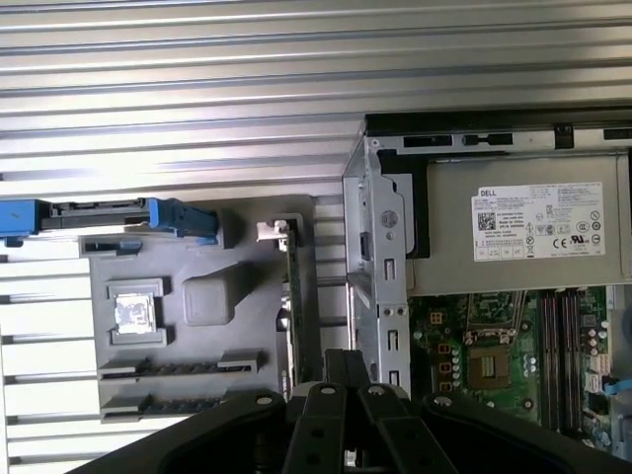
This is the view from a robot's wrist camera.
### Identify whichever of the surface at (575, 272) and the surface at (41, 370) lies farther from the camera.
The surface at (41, 370).

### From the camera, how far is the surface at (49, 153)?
About 37.5 cm.

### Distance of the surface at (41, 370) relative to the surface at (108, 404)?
About 8.3 cm.

